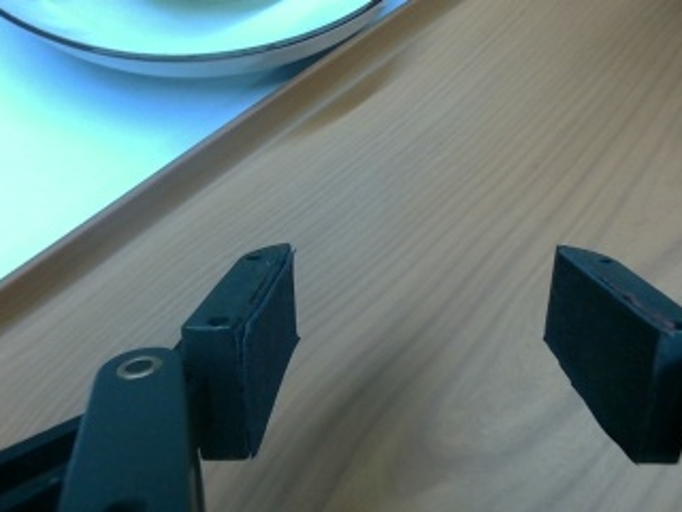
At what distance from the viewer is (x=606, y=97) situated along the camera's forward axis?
0.841 feet

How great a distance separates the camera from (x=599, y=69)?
263mm

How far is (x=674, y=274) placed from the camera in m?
0.218

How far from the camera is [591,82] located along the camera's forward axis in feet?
0.854

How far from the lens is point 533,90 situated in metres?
0.260

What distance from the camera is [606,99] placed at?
0.256 m

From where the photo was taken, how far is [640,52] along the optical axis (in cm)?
26.6

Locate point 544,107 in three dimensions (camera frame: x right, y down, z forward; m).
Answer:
(0.117, -0.085, 0.256)

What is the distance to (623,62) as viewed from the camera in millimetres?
264

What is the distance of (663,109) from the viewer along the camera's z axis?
0.252 m
